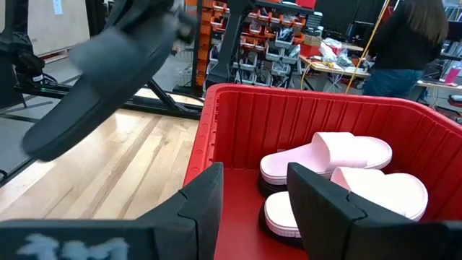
If the photo were rotated 180 degrees, which side would the pink slide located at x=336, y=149 end up on, right or left? -> Left.
Which word, left or right, makes 'the pink slide is not to the ___ of the gripper' true from the camera's view? -> Left.
